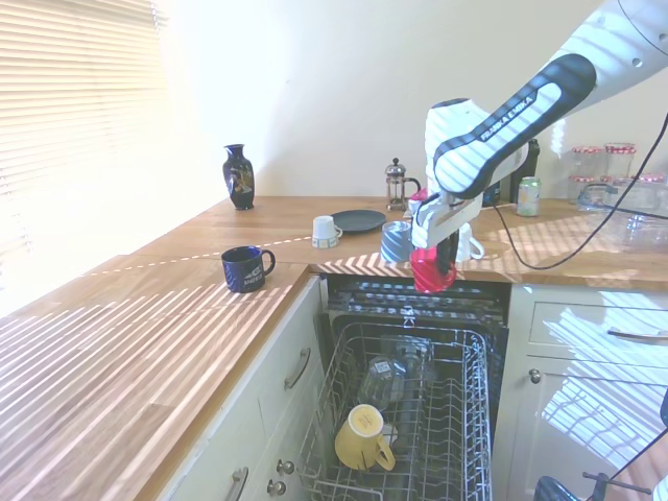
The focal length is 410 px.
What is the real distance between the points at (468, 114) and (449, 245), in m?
0.270
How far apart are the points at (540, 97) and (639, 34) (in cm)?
11.0
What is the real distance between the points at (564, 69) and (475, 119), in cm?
19.8
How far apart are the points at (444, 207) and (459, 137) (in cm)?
18.9
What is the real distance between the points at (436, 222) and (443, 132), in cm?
16.7
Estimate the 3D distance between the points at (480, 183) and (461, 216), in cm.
22.4
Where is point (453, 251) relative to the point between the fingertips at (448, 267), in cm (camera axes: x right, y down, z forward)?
0.3, -3.6, -2.7
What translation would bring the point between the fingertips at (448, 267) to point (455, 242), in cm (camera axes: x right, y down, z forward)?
0.6, -5.4, -3.2
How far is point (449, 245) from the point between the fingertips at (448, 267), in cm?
6.6
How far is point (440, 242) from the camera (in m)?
0.850
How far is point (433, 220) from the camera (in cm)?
76.9
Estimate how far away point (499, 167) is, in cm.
63.4
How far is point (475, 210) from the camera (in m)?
0.865
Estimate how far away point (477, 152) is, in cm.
59.4
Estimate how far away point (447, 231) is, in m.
0.812
